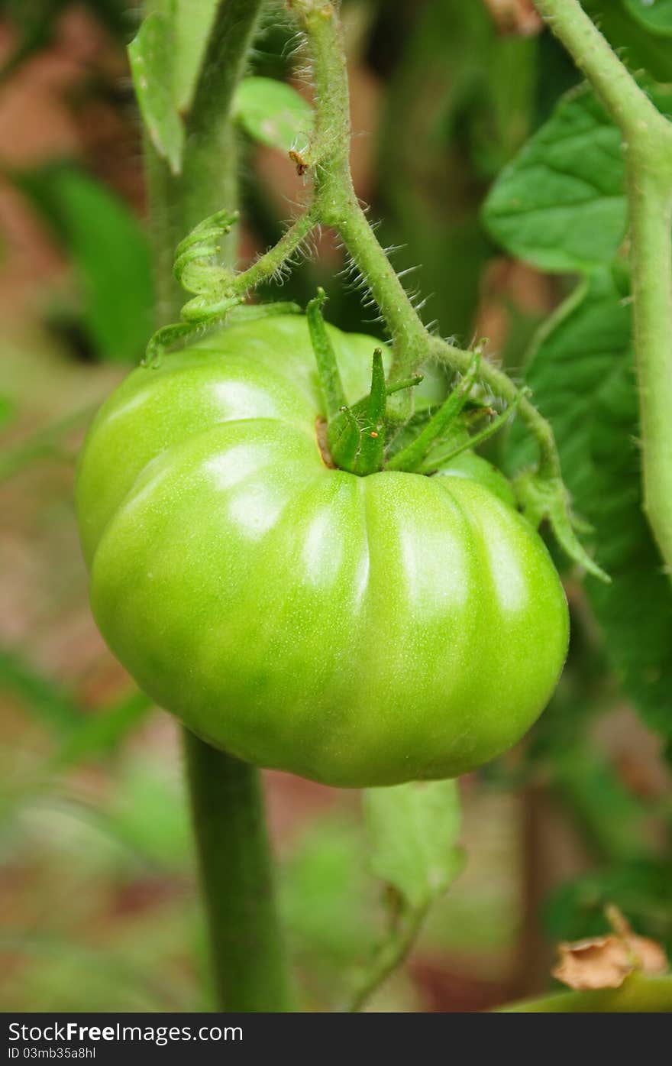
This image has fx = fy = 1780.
At full length, the blurred leaf near x=408, y=866 measures close to 1.9in.
Out of the blurred leaf near x=408, y=866 and the green tomato, the one further from the camera is the blurred leaf.
Measured across, the thick green stem near x=237, y=879 comes to 0.5in.
Comparing the thick green stem near x=237, y=879 and the green leaf near x=100, y=256, the smaller distance from the camera belongs to the thick green stem.
The green tomato is approximately 3.0in in width.
